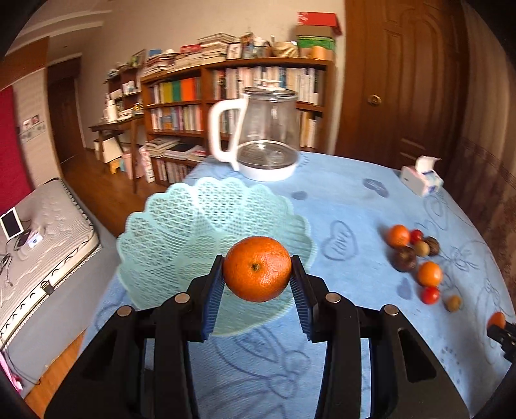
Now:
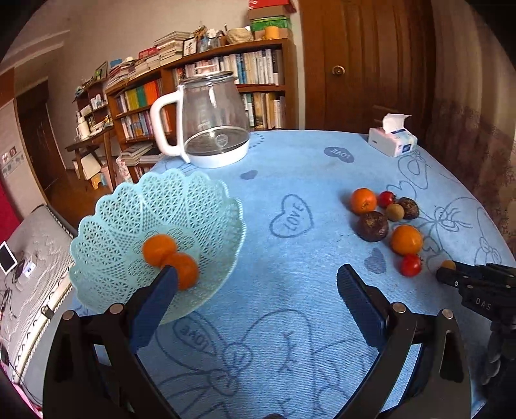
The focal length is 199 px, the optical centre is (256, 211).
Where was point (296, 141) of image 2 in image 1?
[338, 167]
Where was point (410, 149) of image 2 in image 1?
[435, 190]
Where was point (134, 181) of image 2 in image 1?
[155, 173]
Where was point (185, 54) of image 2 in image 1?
[229, 57]
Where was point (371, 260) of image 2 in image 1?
[401, 288]
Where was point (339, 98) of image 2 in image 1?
[371, 127]
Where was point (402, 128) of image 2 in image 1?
[431, 170]
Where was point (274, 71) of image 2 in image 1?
[315, 91]
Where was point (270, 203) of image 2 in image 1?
[320, 226]
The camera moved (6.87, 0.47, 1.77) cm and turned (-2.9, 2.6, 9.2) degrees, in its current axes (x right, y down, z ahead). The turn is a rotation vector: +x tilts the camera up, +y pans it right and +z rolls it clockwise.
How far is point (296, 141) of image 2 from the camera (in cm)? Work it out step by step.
Match in image 1: (338, 167)
Lens distortion: too large to triangulate
Depth by eye ≈ 45.6 cm
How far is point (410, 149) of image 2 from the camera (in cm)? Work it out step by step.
Match in image 1: (435, 190)
Lens distortion: too large to triangulate
Depth by eye ≈ 39.7 cm
